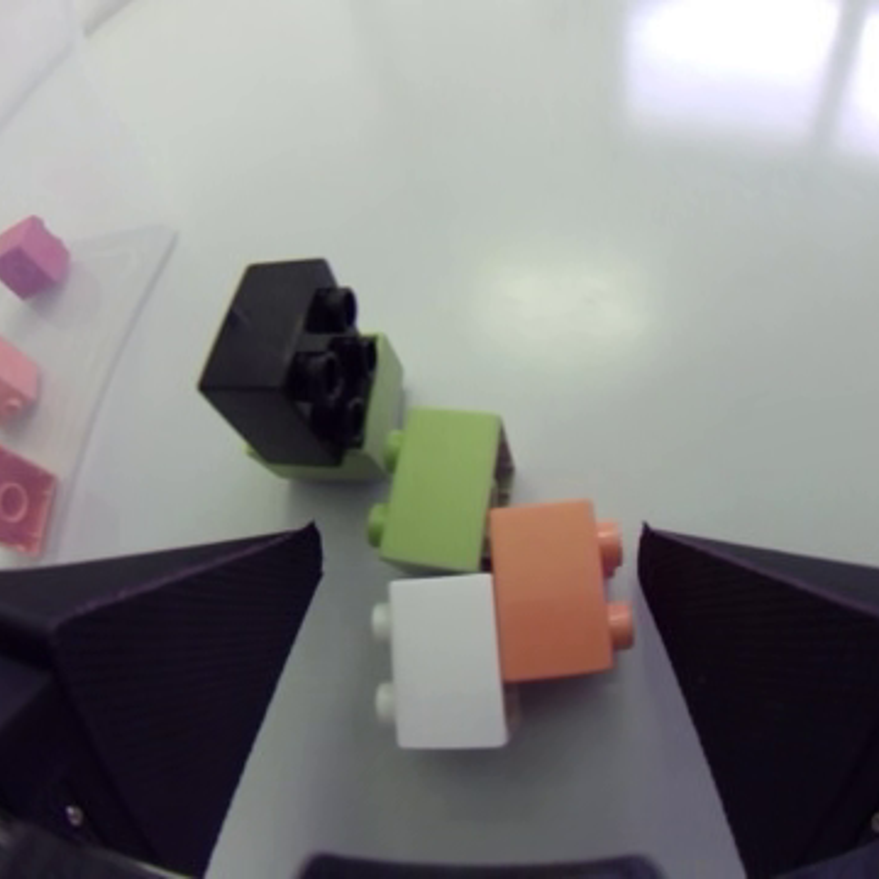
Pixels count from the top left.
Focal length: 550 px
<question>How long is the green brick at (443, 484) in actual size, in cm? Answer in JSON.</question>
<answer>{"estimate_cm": 3.1}</answer>
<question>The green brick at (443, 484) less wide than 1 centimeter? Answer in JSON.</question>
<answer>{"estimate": false}</answer>
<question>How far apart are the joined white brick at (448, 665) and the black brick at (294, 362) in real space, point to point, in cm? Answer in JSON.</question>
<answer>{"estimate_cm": 6.0}</answer>
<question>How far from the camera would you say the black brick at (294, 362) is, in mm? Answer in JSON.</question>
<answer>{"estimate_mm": 94}</answer>
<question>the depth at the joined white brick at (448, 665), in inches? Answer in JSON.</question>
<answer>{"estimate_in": 3.5}</answer>
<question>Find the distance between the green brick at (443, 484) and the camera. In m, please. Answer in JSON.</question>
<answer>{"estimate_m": 0.103}</answer>
